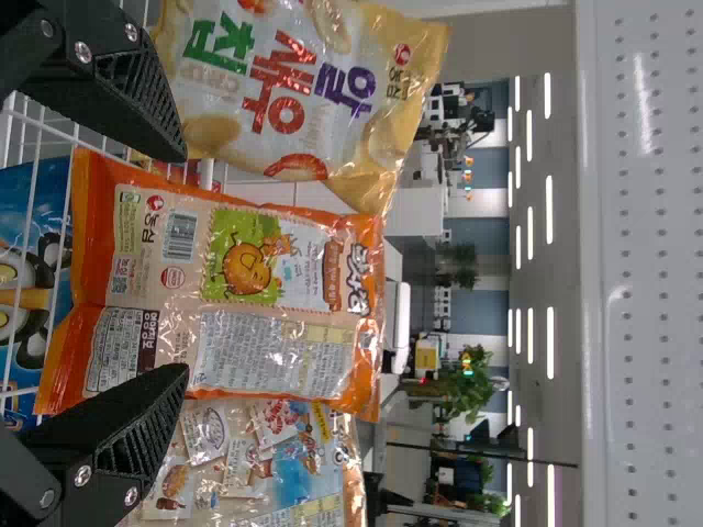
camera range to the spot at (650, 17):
13.5 in
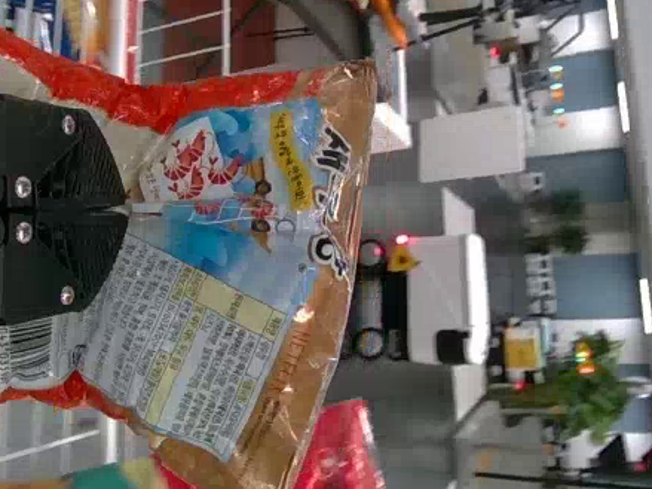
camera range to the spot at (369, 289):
135.5 in
